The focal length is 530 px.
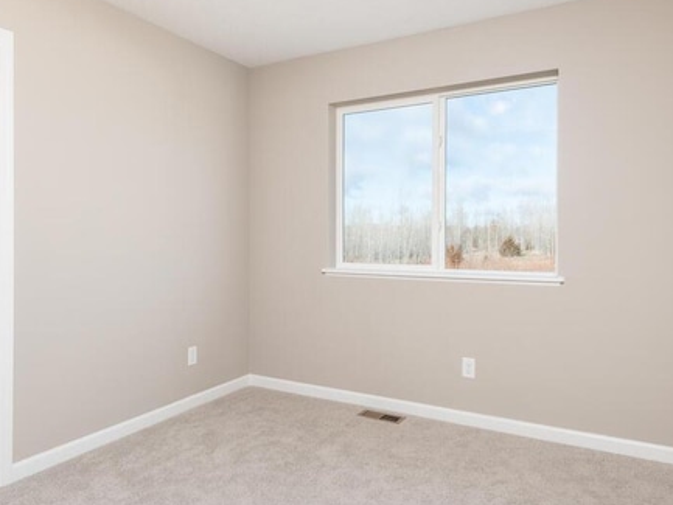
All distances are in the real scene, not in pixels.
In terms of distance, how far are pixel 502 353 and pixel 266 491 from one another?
5.37 ft

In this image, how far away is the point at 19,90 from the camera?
257 cm

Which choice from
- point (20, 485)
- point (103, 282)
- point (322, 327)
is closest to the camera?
point (20, 485)

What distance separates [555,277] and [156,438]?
253cm

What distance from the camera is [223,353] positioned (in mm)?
3967

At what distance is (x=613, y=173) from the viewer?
2.92 metres

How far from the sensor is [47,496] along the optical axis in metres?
2.41

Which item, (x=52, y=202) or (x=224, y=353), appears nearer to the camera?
(x=52, y=202)

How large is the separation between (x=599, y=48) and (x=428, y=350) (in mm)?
2051

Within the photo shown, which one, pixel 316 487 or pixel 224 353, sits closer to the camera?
pixel 316 487

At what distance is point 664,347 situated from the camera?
2817 millimetres

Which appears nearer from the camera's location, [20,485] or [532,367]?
[20,485]

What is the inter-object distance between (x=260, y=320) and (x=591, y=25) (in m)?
2.98

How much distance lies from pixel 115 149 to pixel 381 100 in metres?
1.82

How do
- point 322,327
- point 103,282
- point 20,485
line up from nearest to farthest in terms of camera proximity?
point 20,485, point 103,282, point 322,327

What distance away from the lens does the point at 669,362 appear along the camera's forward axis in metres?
2.81

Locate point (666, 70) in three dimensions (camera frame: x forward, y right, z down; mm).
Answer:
(2779, 1724, -954)

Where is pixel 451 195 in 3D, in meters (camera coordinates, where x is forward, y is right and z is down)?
(3.54, 0.77, -0.39)

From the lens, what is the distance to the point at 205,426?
3.31 meters

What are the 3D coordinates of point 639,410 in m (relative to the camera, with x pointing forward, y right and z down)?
(2.88, 1.64, 0.86)

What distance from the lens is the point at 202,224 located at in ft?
12.3

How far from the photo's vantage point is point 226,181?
3.97 metres

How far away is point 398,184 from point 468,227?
602 millimetres
